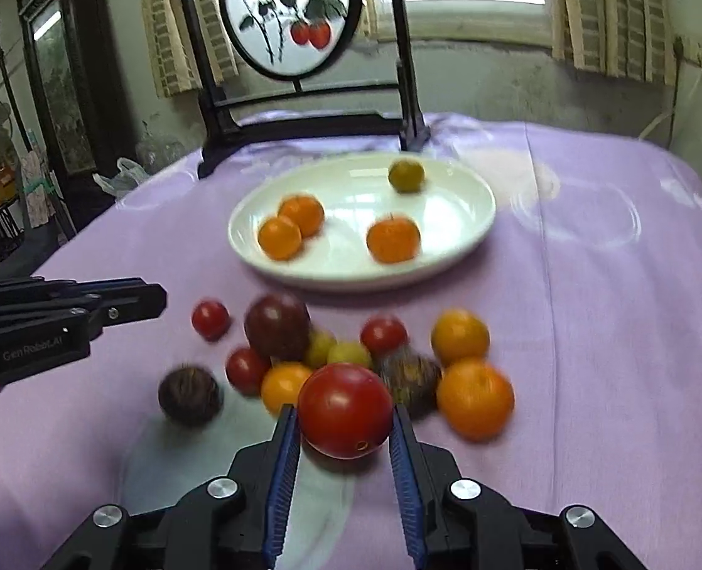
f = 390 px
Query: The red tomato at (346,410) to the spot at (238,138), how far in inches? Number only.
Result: 25.0
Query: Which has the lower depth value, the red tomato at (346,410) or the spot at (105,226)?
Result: red tomato at (346,410)
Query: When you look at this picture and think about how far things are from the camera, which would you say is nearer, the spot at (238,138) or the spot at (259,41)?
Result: spot at (259,41)
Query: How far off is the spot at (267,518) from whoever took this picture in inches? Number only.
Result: 2.5
